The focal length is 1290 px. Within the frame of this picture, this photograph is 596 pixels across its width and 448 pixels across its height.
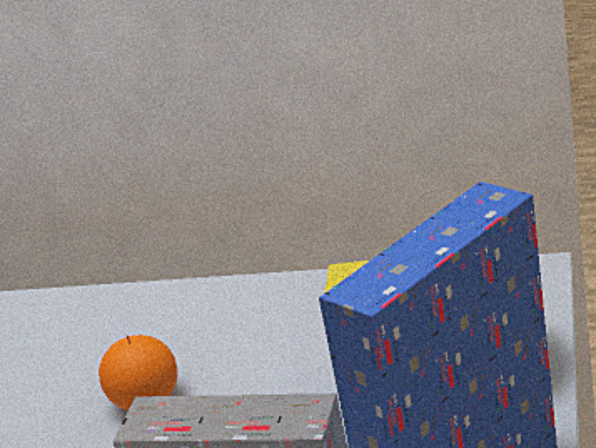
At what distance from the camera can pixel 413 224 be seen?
5.819ft

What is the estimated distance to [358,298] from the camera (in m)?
0.98

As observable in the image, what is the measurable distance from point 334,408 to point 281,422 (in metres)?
0.05

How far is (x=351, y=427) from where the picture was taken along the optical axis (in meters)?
1.05

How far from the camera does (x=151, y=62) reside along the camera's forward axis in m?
1.72

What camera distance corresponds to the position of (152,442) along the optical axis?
1232mm

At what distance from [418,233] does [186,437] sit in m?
0.33

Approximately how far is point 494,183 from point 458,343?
2.315 ft

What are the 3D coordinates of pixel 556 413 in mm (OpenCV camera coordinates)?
(256, 188, 1264)

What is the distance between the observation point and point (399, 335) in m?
0.99

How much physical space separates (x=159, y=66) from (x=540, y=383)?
0.78 meters

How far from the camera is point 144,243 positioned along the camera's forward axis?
1860 mm

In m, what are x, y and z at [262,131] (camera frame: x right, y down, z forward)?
(-0.047, -0.124, 1.739)

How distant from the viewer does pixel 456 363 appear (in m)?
1.05
